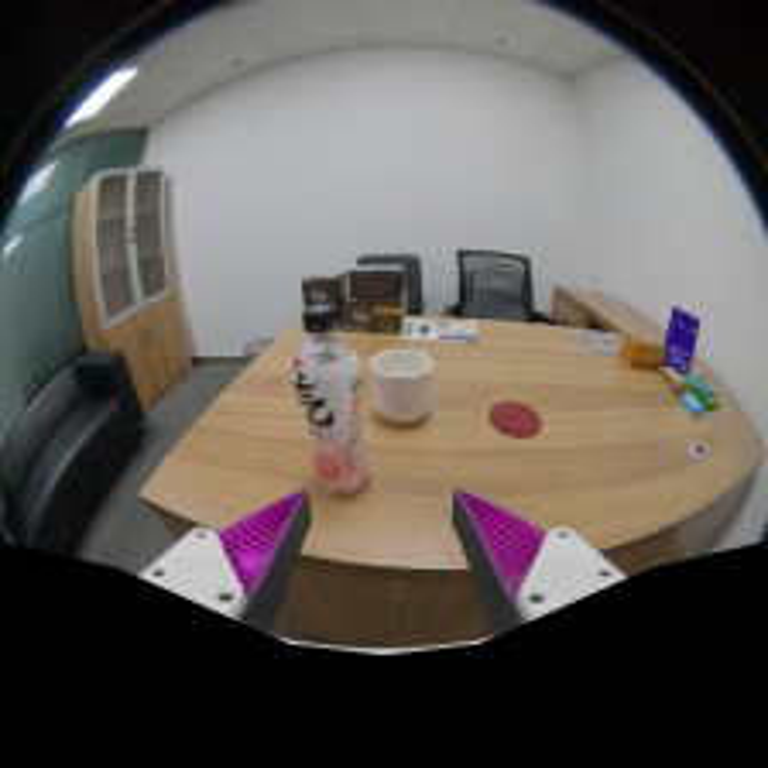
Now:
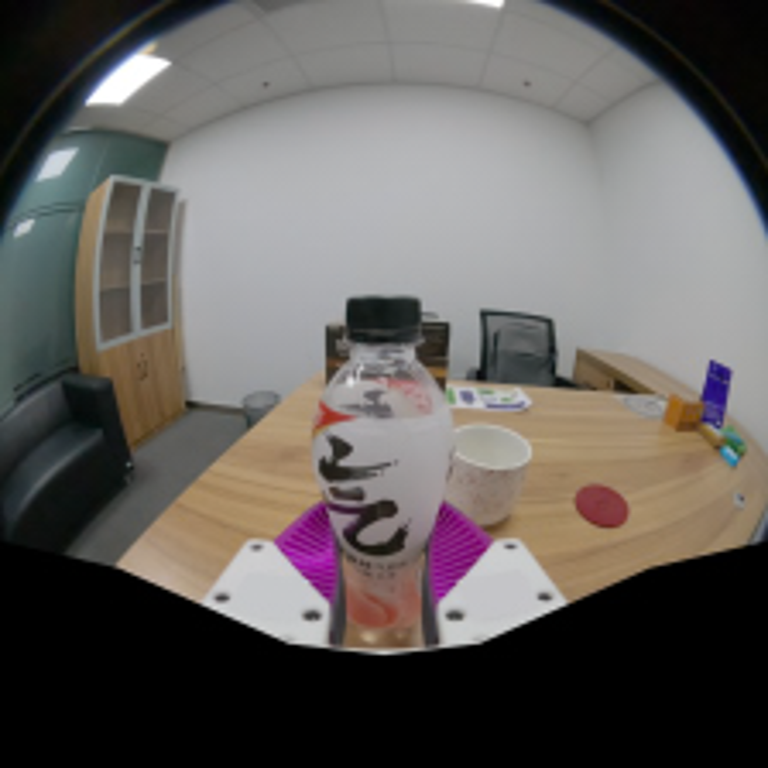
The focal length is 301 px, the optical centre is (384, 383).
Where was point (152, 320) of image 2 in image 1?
[152, 290]
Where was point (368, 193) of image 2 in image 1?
[346, 148]
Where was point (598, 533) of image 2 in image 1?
[503, 439]
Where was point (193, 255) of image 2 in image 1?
[185, 223]
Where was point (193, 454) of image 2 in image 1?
[202, 405]
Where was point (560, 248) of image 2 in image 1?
[539, 190]
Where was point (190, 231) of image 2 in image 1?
[179, 202]
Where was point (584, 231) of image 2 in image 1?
[564, 175]
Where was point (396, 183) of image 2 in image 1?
[372, 136]
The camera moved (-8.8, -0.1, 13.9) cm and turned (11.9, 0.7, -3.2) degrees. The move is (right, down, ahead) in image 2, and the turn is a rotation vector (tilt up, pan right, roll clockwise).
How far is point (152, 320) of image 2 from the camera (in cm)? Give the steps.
Match in image 1: (152, 290)
Lens distortion: too large to triangulate
Estimated depth ≈ 162.4 cm
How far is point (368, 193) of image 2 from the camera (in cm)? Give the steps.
Match in image 1: (346, 148)
Lens distortion: too large to triangulate
Estimated depth ≈ 158.5 cm
